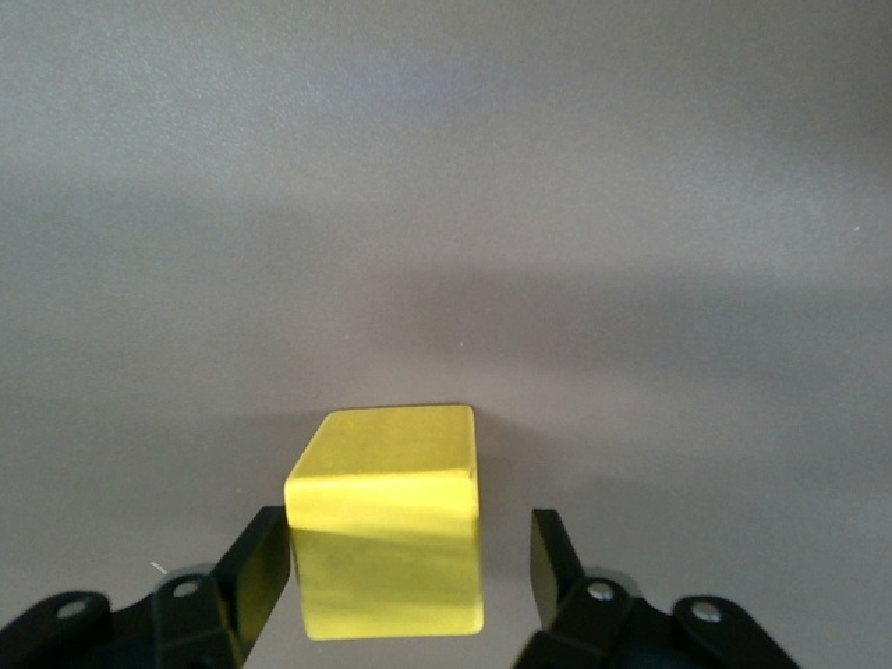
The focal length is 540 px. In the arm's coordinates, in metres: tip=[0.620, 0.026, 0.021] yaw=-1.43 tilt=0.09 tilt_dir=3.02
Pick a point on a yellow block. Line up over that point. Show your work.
Yellow block: at (390, 538)
Where the gripper would land: (413, 533)
Gap right in the picture: about -0.004 m
Gap up in the picture: about 0.013 m
Picture right, in the arm's axes = (cos(yaw), sin(yaw)) = (cos(-1.43), sin(-1.43)) = (0.140, -0.990)
Picture up, in the arm's axes = (-sin(yaw), cos(yaw)) = (0.990, 0.140)
Move = gap right * picture right + gap up * picture up = -0.004 * (0.140, -0.990) + 0.013 * (0.990, 0.140) = (0.012, 0.006) m
Goal = tip + move = (0.620, 0.026) + (0.012, 0.006) = (0.632, 0.032) m
Length of the move = sqrt(0.012^2 + 0.006^2) = 0.013 m
Lined up already (within 0.02 m)? 0.013 < 0.02, so yes
